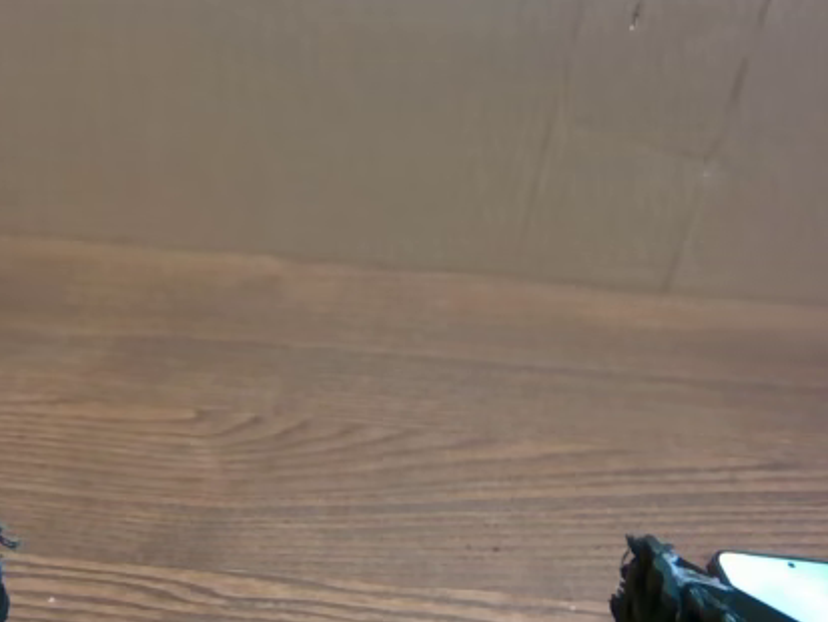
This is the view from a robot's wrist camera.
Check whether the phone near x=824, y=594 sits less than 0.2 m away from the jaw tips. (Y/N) N.
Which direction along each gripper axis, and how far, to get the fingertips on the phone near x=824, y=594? 0.238 m to the right, then 0.166 m down, then 0.151 m forward.
